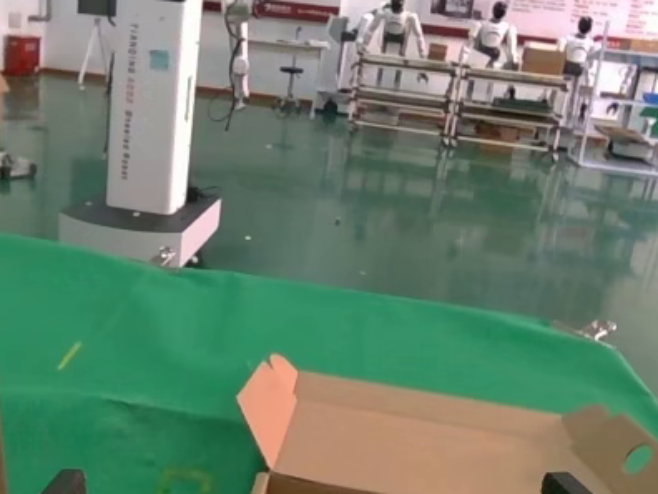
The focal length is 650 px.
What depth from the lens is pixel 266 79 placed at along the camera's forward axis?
21.782 feet

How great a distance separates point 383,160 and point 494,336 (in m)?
4.526

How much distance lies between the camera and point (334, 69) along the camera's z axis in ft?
21.196

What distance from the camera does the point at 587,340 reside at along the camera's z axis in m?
0.764

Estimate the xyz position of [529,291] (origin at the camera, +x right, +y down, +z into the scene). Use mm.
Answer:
(956, 212, 3250)

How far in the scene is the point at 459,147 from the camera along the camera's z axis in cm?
594.7

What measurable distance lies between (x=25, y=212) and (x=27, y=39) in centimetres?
431.2

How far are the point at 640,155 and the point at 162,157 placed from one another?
494.2 cm

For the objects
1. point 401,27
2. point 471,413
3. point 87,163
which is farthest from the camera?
point 401,27

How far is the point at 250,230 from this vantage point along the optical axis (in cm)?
339.9

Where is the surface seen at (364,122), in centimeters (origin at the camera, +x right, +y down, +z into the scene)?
(33.7, -120.6, 630.8)

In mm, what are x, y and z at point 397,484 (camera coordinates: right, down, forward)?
(48, 170, 480)

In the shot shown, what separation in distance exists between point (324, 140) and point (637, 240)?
2.516 m

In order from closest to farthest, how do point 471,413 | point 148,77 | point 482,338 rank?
point 471,413 → point 482,338 → point 148,77

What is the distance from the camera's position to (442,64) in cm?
583.9

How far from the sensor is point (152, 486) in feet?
1.427

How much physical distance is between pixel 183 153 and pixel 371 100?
3.929 m

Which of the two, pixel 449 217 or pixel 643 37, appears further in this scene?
pixel 643 37

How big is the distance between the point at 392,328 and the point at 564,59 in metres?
5.850

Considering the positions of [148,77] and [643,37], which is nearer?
[148,77]

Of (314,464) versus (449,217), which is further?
(449,217)

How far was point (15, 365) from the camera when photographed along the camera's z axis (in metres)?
0.549

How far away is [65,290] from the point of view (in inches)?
27.19
